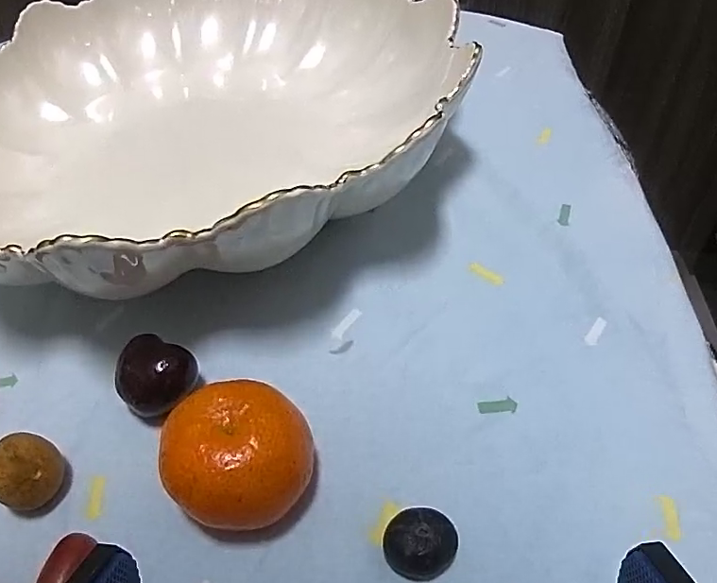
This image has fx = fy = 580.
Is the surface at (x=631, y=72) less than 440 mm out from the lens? No
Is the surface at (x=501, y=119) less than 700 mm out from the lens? Yes
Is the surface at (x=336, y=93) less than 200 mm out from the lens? No
